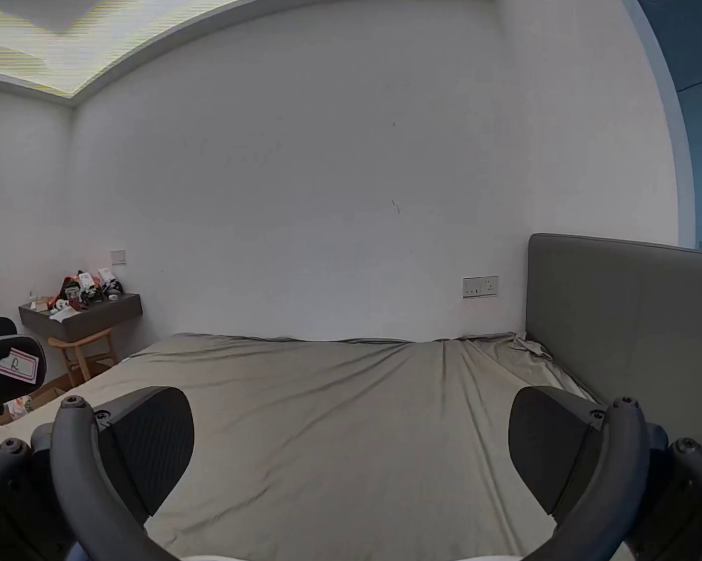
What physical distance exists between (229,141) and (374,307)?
3.742 feet

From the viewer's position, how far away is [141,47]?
3.480 ft

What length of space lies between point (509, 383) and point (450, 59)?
4.832ft

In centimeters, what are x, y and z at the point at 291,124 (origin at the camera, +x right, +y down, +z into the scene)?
(-29.2, -75.9, 122.8)

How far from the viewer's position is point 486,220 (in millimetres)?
1208

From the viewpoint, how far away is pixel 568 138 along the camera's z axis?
784mm

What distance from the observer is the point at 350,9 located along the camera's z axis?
1.053 m

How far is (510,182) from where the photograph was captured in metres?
1.155

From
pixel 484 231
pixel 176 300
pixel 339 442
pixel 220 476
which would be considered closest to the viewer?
pixel 220 476

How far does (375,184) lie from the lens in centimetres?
124.0

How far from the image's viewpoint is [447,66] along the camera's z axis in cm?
107.1

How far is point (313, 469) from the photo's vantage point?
0.600 metres

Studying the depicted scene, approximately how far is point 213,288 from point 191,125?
95.1 cm

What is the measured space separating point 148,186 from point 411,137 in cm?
155.0

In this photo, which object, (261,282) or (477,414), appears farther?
(261,282)

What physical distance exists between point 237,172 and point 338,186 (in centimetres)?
53.7

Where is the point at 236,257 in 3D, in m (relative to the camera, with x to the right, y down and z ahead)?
(-0.597, -0.116, 1.396)

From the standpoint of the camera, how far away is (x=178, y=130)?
1301mm

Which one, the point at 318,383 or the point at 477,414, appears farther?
the point at 318,383

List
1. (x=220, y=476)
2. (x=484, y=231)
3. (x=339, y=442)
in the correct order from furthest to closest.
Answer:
(x=484, y=231)
(x=339, y=442)
(x=220, y=476)

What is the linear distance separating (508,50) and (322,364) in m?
1.826

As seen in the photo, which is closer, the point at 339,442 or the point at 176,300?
the point at 339,442

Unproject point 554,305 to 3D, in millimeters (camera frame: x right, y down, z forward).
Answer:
(827, 119, 962)
